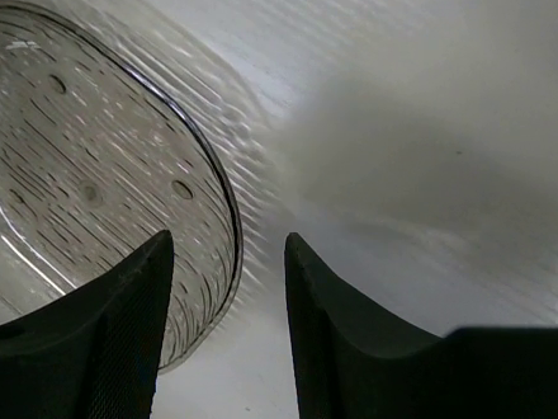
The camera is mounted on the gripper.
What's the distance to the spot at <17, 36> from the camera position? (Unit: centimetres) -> It's 17.3 cm away.
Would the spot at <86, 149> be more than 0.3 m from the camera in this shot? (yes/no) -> No
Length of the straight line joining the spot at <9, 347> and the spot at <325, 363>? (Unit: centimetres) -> Estimated: 4.3 cm.
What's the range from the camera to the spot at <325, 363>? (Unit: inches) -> The camera is 2.9 in from the spot at <325, 363>.
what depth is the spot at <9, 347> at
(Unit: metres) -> I'd say 0.063 m.
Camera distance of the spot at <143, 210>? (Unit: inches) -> It's about 7.5 in away.
